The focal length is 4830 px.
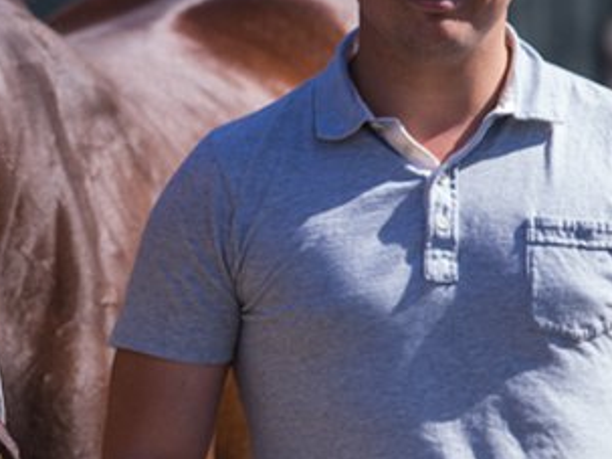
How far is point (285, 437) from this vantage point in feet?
17.8

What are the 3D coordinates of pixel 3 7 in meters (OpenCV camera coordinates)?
(-0.51, -0.37, 8.11)

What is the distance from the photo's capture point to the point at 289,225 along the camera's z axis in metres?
5.37

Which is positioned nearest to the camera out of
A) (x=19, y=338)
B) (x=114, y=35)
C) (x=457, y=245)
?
(x=457, y=245)

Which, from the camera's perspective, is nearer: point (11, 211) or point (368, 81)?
point (368, 81)

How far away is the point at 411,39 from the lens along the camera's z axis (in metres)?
5.39

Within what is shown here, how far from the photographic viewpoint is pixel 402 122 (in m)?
5.44

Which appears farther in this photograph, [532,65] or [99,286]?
[99,286]

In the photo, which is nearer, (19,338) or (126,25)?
(19,338)

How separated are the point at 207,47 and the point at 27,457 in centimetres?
289

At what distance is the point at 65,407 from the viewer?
7.34 metres

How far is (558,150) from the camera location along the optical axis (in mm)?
5363

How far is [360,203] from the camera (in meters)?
5.36

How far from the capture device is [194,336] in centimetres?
551

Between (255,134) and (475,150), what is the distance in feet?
1.05

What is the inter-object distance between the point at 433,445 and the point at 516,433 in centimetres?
9

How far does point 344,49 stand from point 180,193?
0.94 feet

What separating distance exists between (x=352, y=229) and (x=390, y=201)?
53 millimetres

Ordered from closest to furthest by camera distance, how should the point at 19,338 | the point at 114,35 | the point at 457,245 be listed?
the point at 457,245 → the point at 19,338 → the point at 114,35

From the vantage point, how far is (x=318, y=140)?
548cm

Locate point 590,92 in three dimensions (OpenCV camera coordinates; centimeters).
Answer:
(32, -16, 551)

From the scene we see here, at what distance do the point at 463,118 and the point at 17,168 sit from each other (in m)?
2.15

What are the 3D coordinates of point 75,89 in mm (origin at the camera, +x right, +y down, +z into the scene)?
(-387, -235, 8119)
